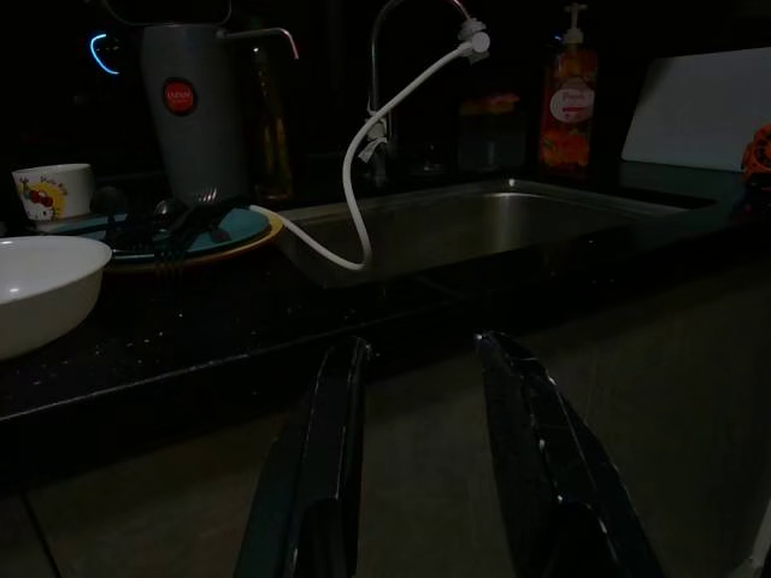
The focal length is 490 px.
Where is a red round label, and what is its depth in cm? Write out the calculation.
Position in the image: (180, 94)
Edges: (163, 97), (196, 97)
Size in the image = 196 - 163 = 33 px
Real size: about 4.2 cm
Distance = focal length * real size / size in the image = 490 * 4.2 / 33 = 62.4 cm
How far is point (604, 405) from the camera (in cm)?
53.2
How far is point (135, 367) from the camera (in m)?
0.289
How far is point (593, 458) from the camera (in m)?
0.070
